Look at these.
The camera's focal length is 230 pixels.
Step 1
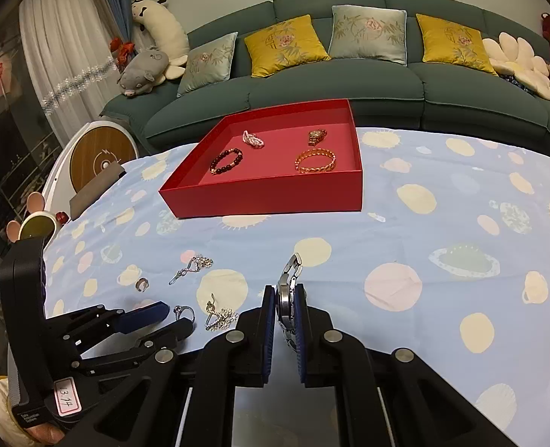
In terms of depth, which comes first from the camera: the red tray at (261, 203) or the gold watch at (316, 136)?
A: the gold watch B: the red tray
B
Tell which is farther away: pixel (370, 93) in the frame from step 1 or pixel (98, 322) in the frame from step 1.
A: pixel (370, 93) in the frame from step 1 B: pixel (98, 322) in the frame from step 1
A
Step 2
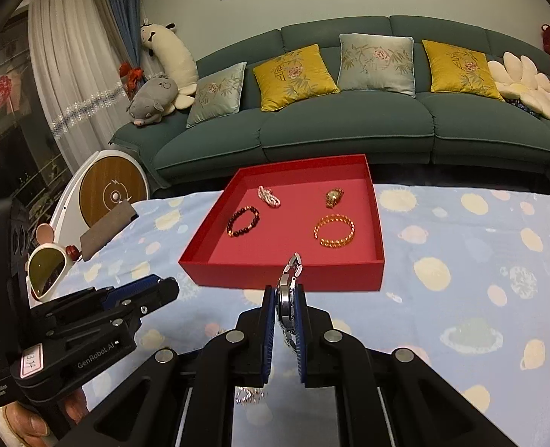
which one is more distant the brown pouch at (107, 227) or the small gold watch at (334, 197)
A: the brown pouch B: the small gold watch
A
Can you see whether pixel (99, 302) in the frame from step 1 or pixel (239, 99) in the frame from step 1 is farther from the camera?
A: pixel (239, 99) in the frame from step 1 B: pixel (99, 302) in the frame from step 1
A
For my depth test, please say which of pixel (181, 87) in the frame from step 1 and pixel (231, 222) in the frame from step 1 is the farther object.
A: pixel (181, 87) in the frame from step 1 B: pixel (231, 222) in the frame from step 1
A
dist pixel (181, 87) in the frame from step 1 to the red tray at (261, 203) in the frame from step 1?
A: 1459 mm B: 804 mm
A
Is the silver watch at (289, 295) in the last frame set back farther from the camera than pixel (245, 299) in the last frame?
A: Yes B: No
B
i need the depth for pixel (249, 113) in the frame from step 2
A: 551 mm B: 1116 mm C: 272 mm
B
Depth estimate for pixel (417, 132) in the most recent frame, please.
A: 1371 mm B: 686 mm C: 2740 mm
B
